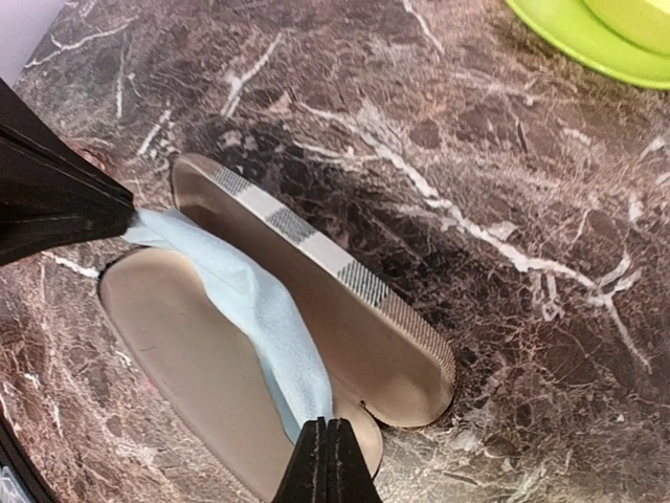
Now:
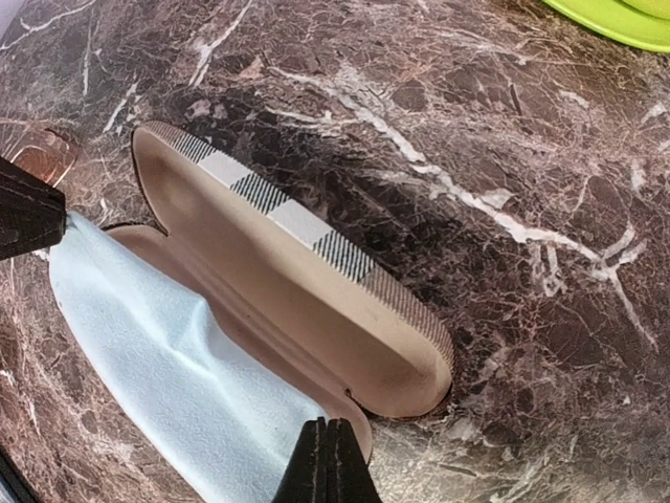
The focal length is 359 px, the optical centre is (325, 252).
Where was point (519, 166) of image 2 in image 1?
[523, 200]
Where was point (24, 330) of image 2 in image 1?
[53, 337]
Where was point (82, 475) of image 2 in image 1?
[102, 476]
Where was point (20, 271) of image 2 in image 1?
[51, 281]
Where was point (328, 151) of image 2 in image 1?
[350, 185]
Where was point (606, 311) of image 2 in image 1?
[601, 335]
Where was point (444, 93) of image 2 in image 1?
[456, 132]
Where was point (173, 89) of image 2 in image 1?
[205, 119]
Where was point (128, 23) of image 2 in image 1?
[160, 50]
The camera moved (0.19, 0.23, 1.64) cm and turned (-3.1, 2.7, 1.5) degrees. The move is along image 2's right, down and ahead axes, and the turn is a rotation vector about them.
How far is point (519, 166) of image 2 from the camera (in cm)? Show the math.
Same point in image 1: (523, 200)
Lens distortion: too large to triangulate
Depth by eye ≈ 13.4 cm
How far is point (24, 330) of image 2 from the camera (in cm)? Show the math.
Same point in image 1: (53, 337)
Lens distortion: too large to triangulate
Depth by eye ≈ 20.0 cm
